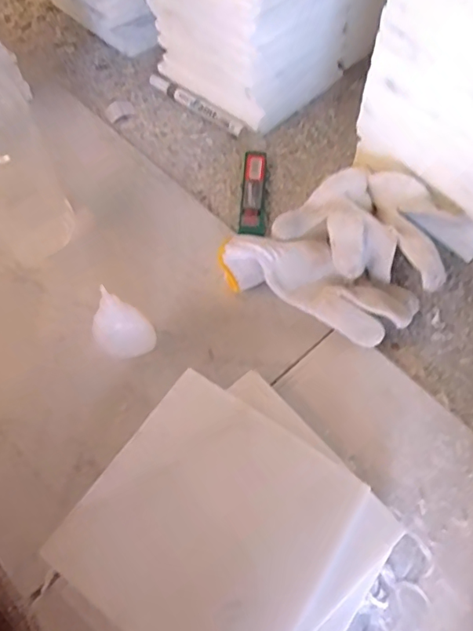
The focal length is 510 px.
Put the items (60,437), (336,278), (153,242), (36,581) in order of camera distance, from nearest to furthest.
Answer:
(36,581) → (60,437) → (336,278) → (153,242)

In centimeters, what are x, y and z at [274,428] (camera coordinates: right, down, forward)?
(2.7, 8.0, 36.0)

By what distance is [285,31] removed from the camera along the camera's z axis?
0.49 metres

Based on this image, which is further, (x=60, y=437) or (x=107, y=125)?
(x=107, y=125)

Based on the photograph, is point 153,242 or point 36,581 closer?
point 36,581

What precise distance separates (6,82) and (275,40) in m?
0.26

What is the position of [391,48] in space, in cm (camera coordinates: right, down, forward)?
(12.3, -21.3, 39.8)

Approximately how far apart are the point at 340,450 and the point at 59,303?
26.5 cm

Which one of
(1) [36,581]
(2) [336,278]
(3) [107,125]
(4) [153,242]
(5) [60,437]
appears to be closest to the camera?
(1) [36,581]

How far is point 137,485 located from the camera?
0.34m

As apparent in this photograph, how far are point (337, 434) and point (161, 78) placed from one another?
0.46 m

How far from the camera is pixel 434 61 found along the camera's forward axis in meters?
0.37

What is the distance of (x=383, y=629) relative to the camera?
0.32 meters

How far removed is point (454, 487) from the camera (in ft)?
1.19

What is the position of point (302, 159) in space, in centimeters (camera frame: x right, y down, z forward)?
(7.2, -16.9, 54.7)

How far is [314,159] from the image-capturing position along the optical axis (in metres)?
0.55

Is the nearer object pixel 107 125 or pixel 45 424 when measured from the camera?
pixel 45 424

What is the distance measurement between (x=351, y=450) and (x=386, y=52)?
316mm

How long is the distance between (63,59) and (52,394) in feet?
1.49

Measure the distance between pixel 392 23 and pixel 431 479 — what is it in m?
0.34

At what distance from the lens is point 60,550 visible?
12.81 inches

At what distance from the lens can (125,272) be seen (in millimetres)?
461

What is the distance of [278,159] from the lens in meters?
0.55
